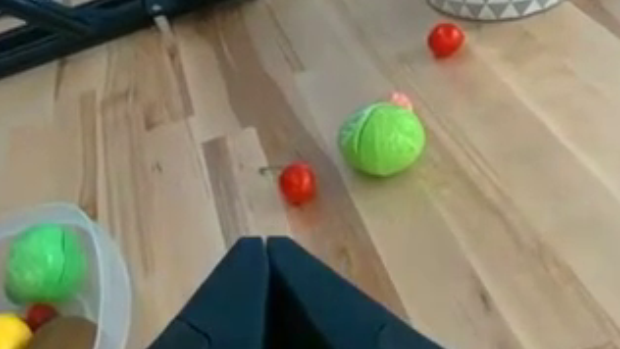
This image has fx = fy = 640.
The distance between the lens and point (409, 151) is 42 centimetres.
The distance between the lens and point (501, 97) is 48 centimetres.
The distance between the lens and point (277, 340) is 9 centimetres.
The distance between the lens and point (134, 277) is 41 centimetres.
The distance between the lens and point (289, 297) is 8 centimetres.
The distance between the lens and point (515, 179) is 42 centimetres.
